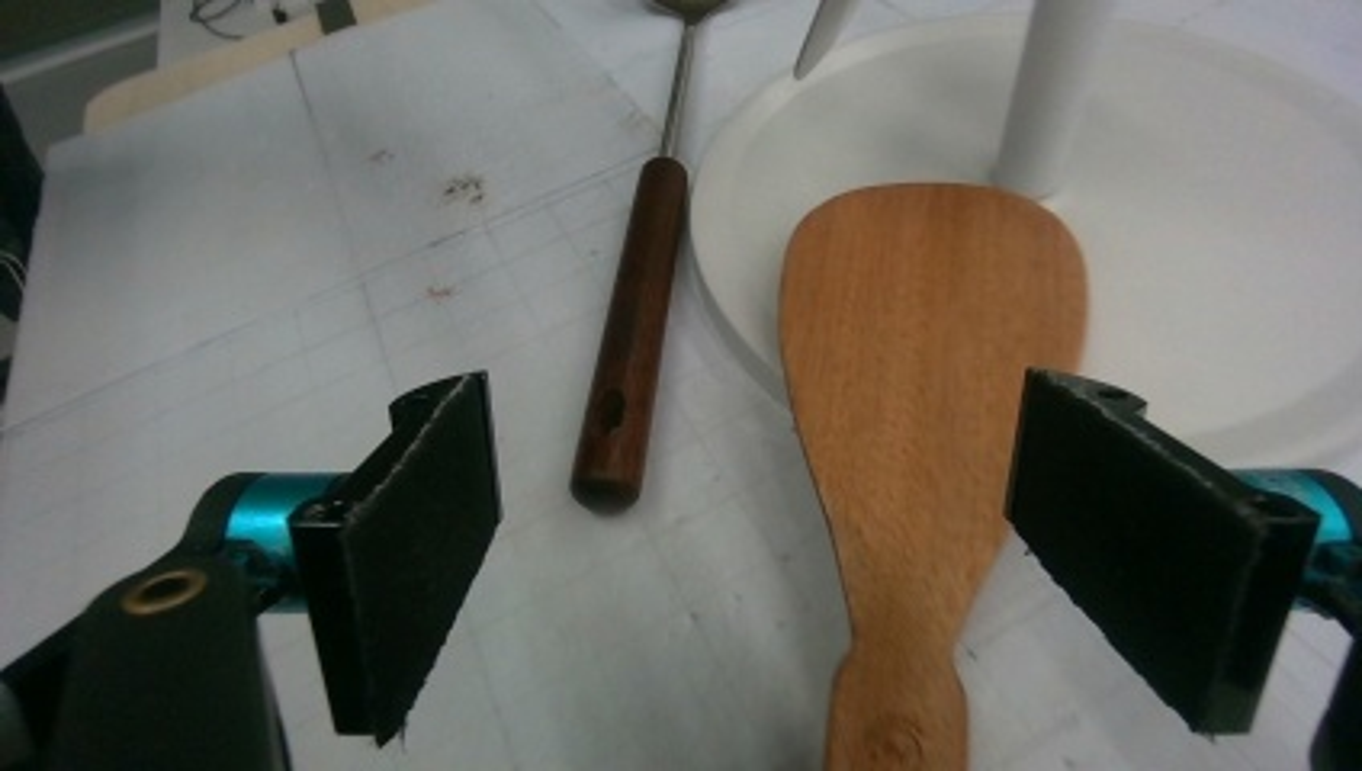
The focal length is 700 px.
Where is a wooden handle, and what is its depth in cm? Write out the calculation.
Pixel: (618, 425)
Endpoints: (605, 330), (663, 339)
Apparent size = sqrt((663 - 605)^2 + (339 - 330)^2) = 59 px
Real size ≈ 1.6 cm
Depth = focal length * real size / apparent size = 700 * 1.6 / 59 = 19.0 cm
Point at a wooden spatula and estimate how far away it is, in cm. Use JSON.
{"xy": [933, 287], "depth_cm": 17.9}
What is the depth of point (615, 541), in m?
0.173
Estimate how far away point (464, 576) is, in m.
0.087
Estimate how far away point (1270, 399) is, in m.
0.160
